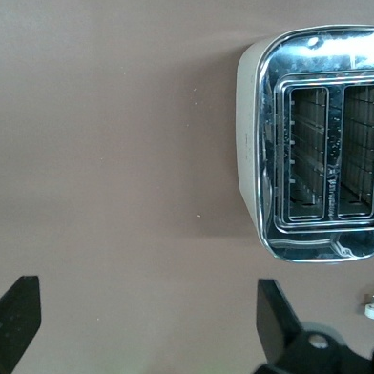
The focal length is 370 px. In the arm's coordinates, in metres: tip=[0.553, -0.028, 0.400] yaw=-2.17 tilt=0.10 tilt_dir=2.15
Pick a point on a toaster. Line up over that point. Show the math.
Toaster: at (326, 141)
Spot straight below the gripper: (176, 136)
Error right in the image ≈ 0.159 m
Error up in the image ≈ 0.023 m
Image right, in the arm's axes = (cos(yaw), sin(yaw)) = (cos(-2.17), sin(-2.17)) = (-0.564, -0.826)
Image up, in the arm's axes = (-sin(yaw), cos(yaw)) = (0.826, -0.564)
Move = error right × image right + error up × image up = 0.159 × (-0.564, -0.826) + 0.023 × (0.826, -0.564) = (-0.071, -0.144) m
Target = tip + move = (0.553, -0.028) + (-0.071, -0.144) = (0.482, -0.172) m
Length of the move = √((-0.071)² + (-0.144)²) = 0.161 m
Already lined up (within 0.02 m)? 0.161 ≥ 0.02, so no
